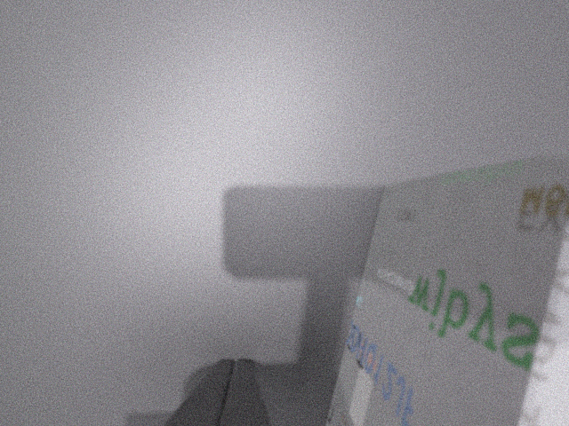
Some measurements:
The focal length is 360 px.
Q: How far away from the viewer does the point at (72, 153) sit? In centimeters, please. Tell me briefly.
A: 12.7cm.
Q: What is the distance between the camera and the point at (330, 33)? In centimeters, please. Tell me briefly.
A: 13.4cm or so.
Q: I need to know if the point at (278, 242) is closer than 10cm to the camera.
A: No
